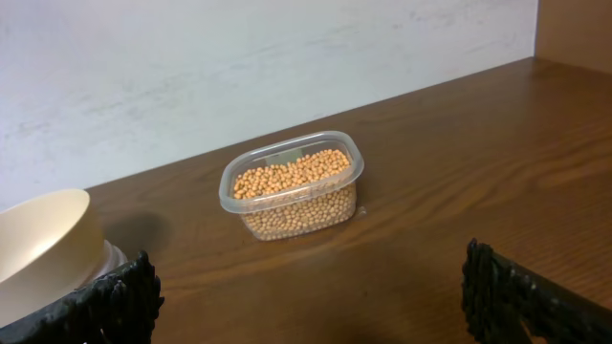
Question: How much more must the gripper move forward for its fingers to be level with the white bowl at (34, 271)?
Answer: Approx. 0.126 m

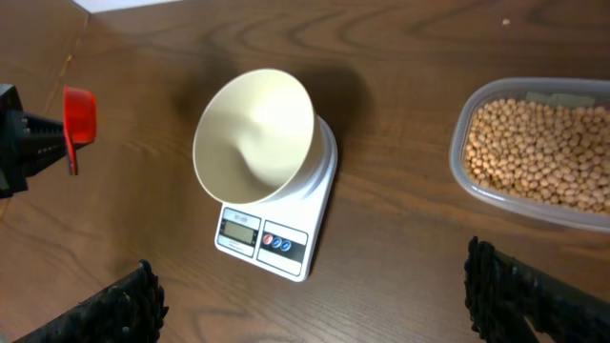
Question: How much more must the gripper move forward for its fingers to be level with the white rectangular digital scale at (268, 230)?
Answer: Approx. 0.269 m

